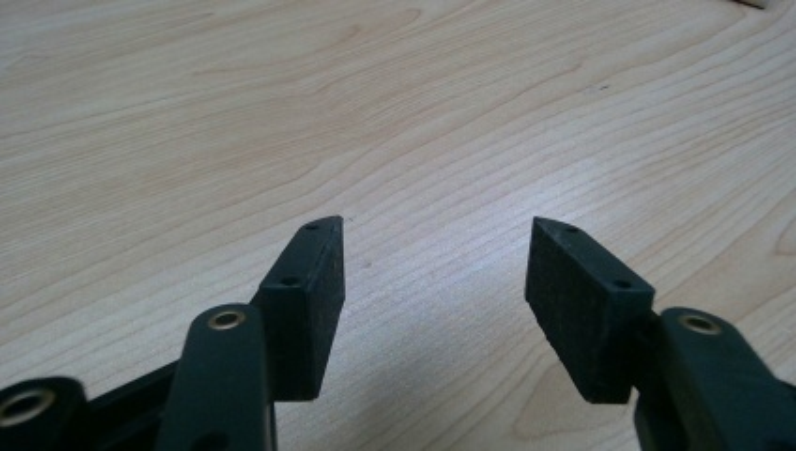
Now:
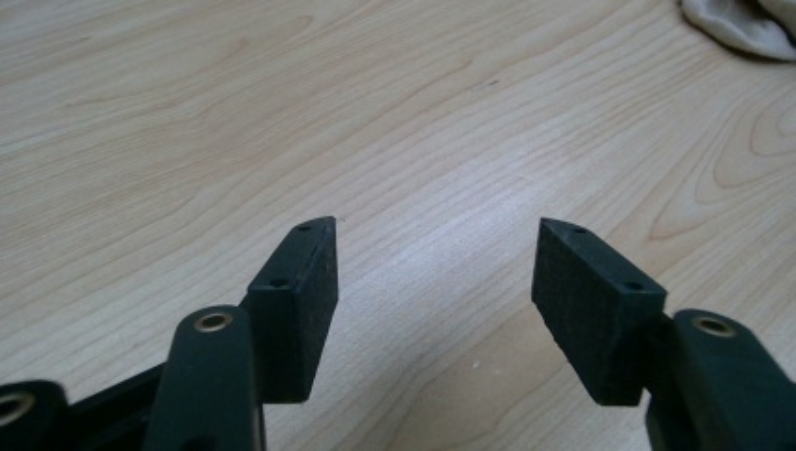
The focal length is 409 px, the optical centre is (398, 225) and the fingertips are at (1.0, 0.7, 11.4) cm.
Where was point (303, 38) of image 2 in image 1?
[413, 29]
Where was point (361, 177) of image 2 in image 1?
[478, 164]
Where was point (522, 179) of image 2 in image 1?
[638, 182]
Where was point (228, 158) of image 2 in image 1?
[347, 134]
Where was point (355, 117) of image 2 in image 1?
[469, 107]
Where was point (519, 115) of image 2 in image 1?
[632, 120]
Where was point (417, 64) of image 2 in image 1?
[527, 63]
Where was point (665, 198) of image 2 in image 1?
[790, 214]
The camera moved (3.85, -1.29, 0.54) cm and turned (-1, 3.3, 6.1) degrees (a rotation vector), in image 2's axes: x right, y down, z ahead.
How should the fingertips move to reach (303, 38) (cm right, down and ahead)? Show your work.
In image 1: (413, 29)
Lens distortion: small
With the camera's turn undone = (413, 29) rotated by (1, -3.3, -6.1) degrees = (368, 21)
Disparity in x = 368 - 303 = 65 px
Pixels from centre = 368 - 398 = -30 px
Depth = (focal length * move right - pixels from centre * move ahead) / disparity = (409 * 3.85 - (-30) * 0.54) / 65 = (1574.65 - (-16.2)) / 65 = 1590.85 / 65 = 24.5 cm
Right of the camera = (x - centre x) * depth / focal length = (303 - 398) * 24.5 / 409 = -5.7 cm
Down from the camera = (y - centre y) * depth / focal length = (38 - 225) * 24.5 / 409 = -11.2 cm
From the fingertips = (right, down, depth) - fingertips = (-5.7, -11.2, 24.5) - (1.0, 0.7, 11.4) = (-6.7, -11.9, 13.1) cm
Between the fingers? no
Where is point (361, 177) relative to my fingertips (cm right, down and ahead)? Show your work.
In image 1: (478, 164)
Lens distortion: small
With the camera's turn undone = (478, 164) rotated by (1, -3.3, -6.1) degrees = (447, 150)
Disparity in x = 447 - 361 = 86 px
Pixels from centre = 447 - 398 = 49 px
Depth = (focal length * move right - pixels from centre * move ahead) / disparity = (409 * 3.85 - 49 * 0.54) / 86 = (1574.65 - 26.46) / 86 = 1548.19 / 86 = 18.0 cm
Right of the camera = (x - centre x) * depth / focal length = (361 - 398) * 18.0 / 409 = -1.6 cm
Down from the camera = (y - centre y) * depth / focal length = (177 - 225) * 18.0 / 409 = -2.1 cm
From the fingertips = (right, down, depth) - fingertips = (-1.6, -2.1, 18.0) - (1.0, 0.7, 11.4) = (-2.6, -2.8, 6.6) cm
Between the fingers? no
